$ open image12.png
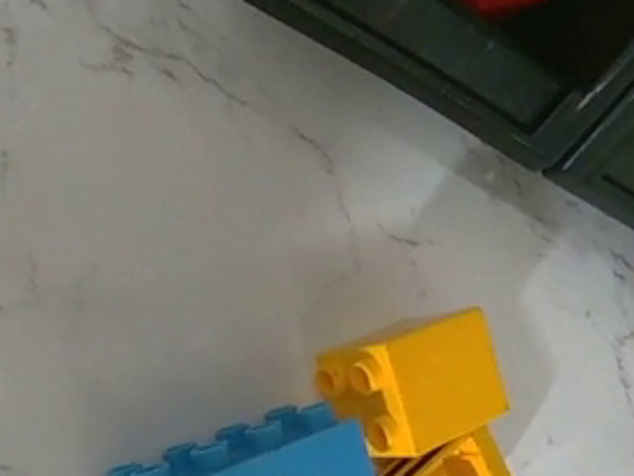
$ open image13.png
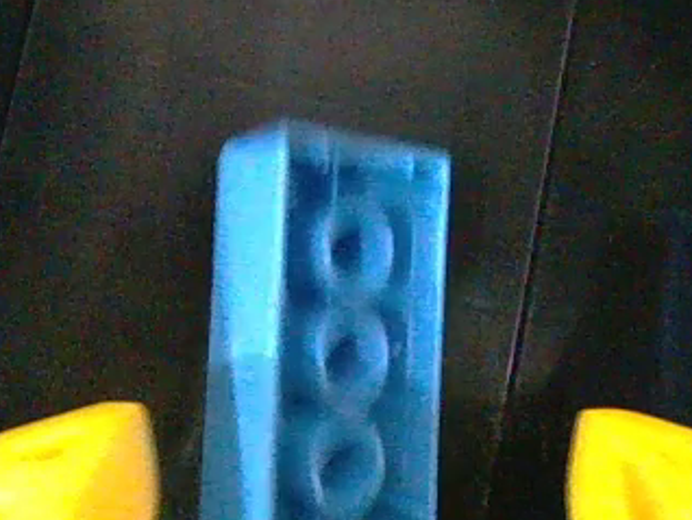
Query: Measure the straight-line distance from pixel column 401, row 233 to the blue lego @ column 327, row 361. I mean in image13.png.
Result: 2.2 cm.
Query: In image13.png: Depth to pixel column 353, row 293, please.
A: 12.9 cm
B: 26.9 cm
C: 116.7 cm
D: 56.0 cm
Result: A
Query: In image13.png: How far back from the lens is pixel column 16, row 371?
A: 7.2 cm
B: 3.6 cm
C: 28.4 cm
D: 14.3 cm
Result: D
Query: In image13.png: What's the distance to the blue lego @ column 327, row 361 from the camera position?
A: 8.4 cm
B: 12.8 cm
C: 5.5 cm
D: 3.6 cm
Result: B
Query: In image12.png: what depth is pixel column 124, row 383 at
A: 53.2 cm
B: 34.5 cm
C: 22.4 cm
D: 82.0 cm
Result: C
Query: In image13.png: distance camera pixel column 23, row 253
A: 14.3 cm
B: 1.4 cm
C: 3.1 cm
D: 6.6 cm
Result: A
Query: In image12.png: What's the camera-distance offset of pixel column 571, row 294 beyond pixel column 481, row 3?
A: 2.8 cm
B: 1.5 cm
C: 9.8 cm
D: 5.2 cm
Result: D
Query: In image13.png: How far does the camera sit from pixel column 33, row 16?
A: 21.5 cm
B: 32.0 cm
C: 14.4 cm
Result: C
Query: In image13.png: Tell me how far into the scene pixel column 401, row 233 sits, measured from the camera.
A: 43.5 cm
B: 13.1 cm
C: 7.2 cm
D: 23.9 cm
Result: B
